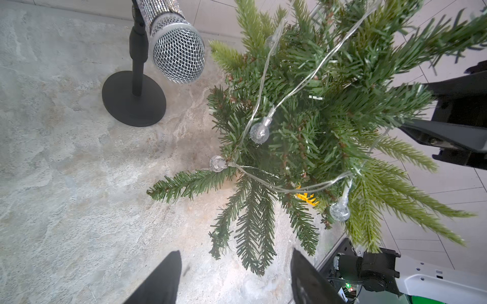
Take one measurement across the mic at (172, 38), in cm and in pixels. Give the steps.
Physical size ≈ 4.4 cm
Opposite edges: (149, 44), (198, 32)
Size in the image = sqrt((198 - 149)^2 + (44 - 32)^2) = 50 px
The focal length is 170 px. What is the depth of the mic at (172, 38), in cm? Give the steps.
Distance from the camera = focal length * physical size / size in the image = 170 * 4.4 / 50 = 15.0 cm
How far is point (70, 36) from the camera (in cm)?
32.5
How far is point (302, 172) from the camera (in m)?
0.17
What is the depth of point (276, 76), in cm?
16.1
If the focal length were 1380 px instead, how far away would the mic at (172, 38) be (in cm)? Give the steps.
Distance from the camera = focal length * physical size / size in the image = 1380 * 4.4 / 50 = 121.4 cm
